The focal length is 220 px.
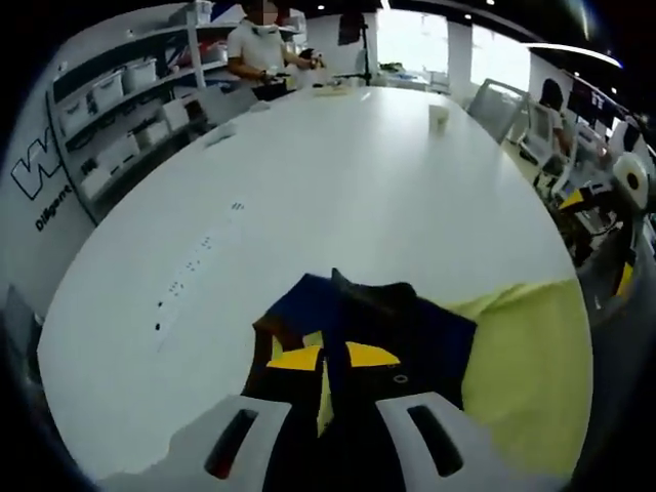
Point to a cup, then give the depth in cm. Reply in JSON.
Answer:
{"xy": [439, 113], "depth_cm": 51.0}

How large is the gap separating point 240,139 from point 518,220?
29.84 inches

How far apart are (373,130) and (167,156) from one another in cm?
248.0

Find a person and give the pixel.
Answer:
(264, 51)

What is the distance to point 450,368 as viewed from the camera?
142mm

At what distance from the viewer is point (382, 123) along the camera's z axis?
59.0 cm

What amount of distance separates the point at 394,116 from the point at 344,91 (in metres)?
0.654

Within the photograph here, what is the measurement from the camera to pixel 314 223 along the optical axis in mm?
289

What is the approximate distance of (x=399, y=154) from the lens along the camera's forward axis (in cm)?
42.7

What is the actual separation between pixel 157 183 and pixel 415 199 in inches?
26.83

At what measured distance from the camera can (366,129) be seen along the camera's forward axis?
0.548 metres

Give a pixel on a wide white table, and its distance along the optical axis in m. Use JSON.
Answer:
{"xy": [338, 174], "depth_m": 0.374}

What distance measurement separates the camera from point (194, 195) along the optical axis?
385mm

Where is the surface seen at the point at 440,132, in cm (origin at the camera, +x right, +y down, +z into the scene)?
(32.9, -34.5, 54.0)

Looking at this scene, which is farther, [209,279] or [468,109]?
[468,109]

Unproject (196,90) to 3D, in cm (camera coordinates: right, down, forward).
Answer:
(-174.3, -199.2, 184.3)

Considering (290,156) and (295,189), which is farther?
(290,156)

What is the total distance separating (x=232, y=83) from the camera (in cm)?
233.7

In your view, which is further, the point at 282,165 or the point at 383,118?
the point at 383,118

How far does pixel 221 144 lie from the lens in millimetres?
602
